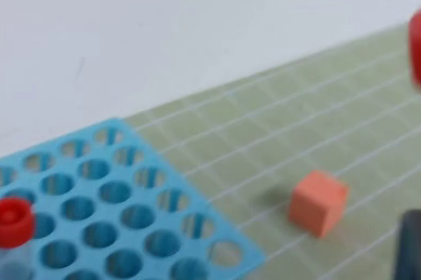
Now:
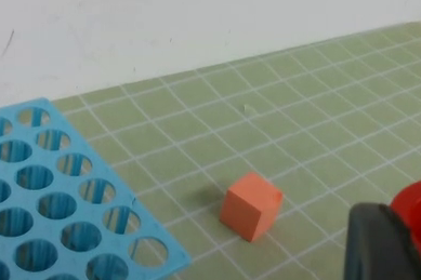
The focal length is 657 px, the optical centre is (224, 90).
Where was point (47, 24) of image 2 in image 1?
[110, 48]
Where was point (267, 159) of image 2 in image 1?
[329, 156]
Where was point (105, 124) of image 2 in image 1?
[172, 136]
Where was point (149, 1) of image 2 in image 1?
[203, 16]
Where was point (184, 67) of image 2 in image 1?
[241, 74]
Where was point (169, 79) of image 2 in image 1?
[228, 87]
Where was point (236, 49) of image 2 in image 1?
[289, 51]
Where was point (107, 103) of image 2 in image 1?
[172, 115]
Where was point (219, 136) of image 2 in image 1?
[280, 138]
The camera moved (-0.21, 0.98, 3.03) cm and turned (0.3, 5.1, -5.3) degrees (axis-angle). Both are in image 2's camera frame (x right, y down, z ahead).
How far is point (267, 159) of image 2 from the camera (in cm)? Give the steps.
Match in image 1: (329, 156)
Lens distortion: small
Without the rotation = (329, 156) rotated by (-0.3, -5.1, 5.3) degrees = (263, 165)
Shift in y = 165 − 159 = 6 px, too small to triangulate
Depth ≈ 65.6 cm
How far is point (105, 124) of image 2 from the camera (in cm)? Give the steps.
Match in image 1: (172, 136)
Lens distortion: small
Without the rotation = (172, 136) rotated by (-0.3, -5.1, 5.3) degrees = (108, 132)
Shift in y = 132 − 124 = 8 px, too small to triangulate
Depth ≈ 63.8 cm
